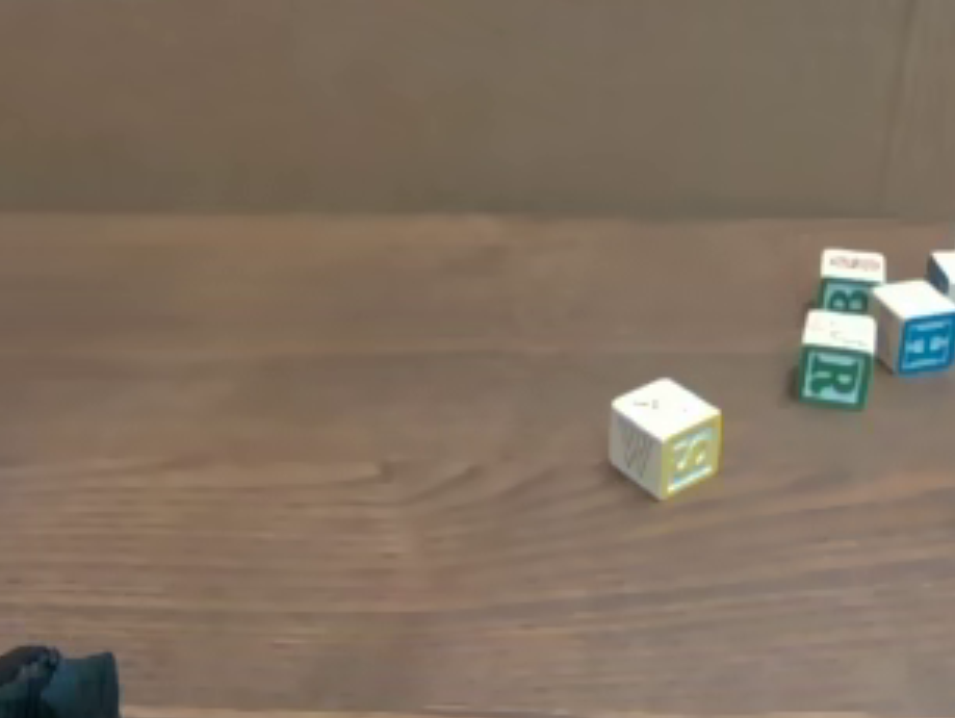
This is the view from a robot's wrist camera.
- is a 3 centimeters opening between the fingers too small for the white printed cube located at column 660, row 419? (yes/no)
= Yes
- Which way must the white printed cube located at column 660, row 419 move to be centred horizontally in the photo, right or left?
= left
